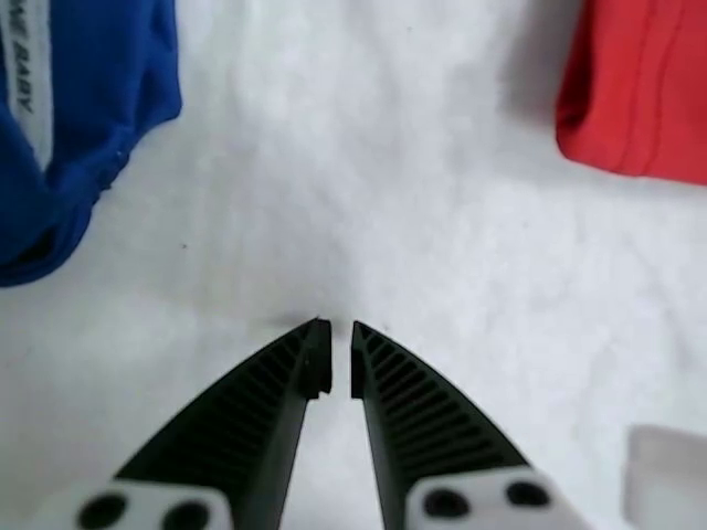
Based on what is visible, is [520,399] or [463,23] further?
[520,399]

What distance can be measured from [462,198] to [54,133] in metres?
0.088

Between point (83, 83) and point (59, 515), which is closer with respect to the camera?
point (59, 515)

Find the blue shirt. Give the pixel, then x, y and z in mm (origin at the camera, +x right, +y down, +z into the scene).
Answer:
(65, 123), at (-57, -28, 99)

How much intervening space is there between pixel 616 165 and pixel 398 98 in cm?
4.7

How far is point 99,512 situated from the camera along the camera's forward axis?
69 millimetres

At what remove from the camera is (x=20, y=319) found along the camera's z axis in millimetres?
130

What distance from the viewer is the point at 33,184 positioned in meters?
0.089

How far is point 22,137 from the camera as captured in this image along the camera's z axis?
0.296 feet

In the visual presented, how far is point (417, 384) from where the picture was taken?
0.332 feet

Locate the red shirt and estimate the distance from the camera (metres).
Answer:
(636, 87), 0.096 metres

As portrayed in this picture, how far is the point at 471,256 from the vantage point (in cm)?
12.2

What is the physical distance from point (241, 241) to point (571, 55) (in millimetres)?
82

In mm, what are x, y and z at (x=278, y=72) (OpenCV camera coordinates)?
(-16, -42, 109)

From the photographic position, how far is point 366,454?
14.1 cm

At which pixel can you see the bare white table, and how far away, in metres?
[363, 198], 0.118 metres

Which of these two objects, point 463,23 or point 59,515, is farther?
point 463,23

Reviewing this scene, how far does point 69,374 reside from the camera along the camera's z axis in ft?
0.444

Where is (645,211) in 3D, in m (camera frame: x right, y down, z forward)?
(0.068, -0.013, 0.117)

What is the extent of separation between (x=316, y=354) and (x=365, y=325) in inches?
0.60
